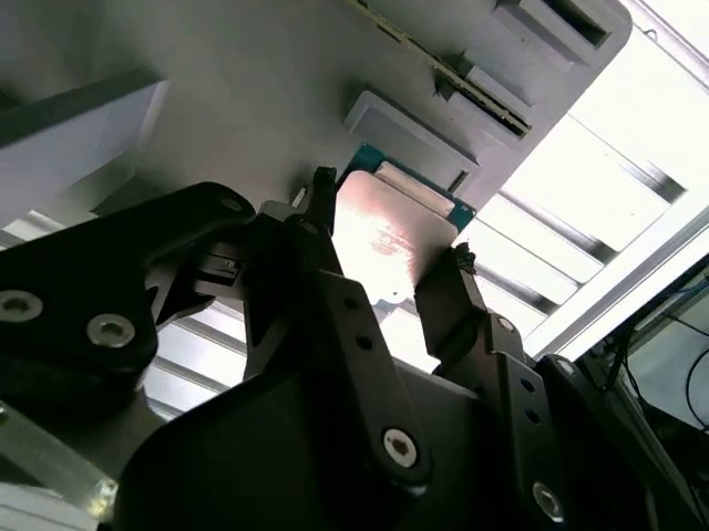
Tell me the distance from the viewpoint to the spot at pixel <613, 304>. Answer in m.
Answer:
Maybe 0.235m.
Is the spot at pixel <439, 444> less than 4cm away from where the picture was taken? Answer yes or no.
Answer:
No.
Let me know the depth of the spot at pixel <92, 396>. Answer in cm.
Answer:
6.0cm.
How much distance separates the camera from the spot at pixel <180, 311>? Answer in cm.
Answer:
10.0cm from the camera.
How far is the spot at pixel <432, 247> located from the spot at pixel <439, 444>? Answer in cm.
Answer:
Estimated: 8.4cm.
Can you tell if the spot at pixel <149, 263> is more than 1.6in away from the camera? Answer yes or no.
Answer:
Yes.
